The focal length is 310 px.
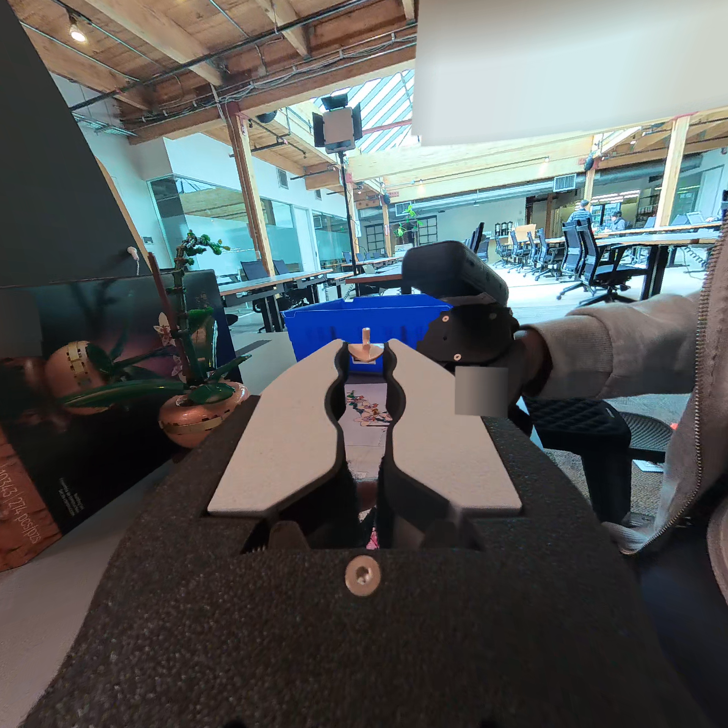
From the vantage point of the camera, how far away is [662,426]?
403 millimetres

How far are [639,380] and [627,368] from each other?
0.020 m

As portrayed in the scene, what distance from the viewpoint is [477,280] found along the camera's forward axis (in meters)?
0.209

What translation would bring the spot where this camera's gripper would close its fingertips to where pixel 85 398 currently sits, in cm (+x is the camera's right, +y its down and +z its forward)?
(-20.6, 3.4, 8.1)

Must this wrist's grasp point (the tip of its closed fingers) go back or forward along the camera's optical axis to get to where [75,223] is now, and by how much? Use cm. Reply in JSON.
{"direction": "forward", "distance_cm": 22.1}

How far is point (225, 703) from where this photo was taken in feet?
0.125

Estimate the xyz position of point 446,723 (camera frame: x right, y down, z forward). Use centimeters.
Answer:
(1.0, 4.3, 3.6)

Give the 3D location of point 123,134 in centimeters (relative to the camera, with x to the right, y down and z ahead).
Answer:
(-334.3, -319.0, 425.1)

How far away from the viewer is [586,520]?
61 millimetres

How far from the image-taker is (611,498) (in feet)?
1.324

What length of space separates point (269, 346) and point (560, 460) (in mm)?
1207

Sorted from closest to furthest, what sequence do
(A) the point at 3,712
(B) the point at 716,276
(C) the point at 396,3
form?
(A) the point at 3,712, (B) the point at 716,276, (C) the point at 396,3

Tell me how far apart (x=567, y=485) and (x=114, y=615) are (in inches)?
3.46

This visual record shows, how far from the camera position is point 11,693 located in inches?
5.83

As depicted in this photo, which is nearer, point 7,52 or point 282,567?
point 282,567

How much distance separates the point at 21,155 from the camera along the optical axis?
0.335 metres

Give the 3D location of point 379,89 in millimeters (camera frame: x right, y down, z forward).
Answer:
(227, -4054, 4507)

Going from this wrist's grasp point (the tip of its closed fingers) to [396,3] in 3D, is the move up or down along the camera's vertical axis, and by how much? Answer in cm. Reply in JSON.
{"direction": "up", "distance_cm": 380.2}

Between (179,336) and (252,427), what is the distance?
0.785 feet

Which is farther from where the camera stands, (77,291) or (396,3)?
(396,3)

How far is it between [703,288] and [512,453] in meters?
0.231

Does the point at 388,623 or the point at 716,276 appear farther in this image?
the point at 716,276

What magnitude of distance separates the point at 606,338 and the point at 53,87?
69.0cm

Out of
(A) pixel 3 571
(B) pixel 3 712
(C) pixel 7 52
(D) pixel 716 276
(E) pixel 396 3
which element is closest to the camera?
(B) pixel 3 712

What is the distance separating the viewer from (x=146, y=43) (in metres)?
3.324

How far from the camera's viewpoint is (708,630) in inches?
7.13

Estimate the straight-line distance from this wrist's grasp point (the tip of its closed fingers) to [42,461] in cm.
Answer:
26.8
